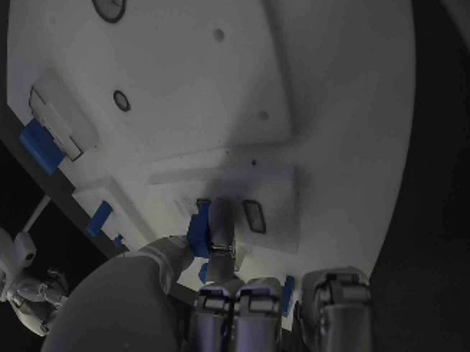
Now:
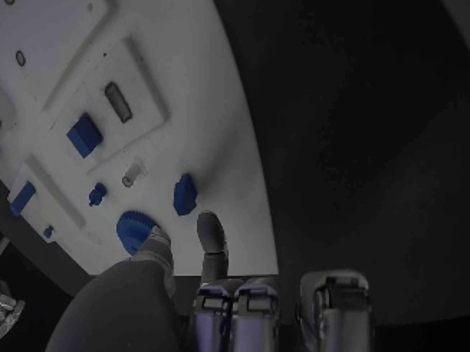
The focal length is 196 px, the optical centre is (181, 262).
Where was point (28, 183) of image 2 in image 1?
[104, 202]
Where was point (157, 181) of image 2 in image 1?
[260, 267]
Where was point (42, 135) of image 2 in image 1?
[133, 173]
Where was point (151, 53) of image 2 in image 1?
[309, 197]
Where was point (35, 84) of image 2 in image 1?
[140, 138]
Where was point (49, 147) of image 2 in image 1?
[140, 186]
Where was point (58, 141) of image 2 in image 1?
[159, 197]
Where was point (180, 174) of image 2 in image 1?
[285, 275]
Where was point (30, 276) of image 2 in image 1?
[74, 233]
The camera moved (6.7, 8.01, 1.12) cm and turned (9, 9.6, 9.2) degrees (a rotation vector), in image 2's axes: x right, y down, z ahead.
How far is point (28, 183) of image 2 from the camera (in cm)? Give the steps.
In image 1: (104, 202)
Lens distortion: too large to triangulate
Estimated depth ≈ 20.5 cm
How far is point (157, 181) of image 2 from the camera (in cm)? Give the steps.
In image 1: (260, 267)
Lens distortion: too large to triangulate
Estimated depth ≈ 16.9 cm
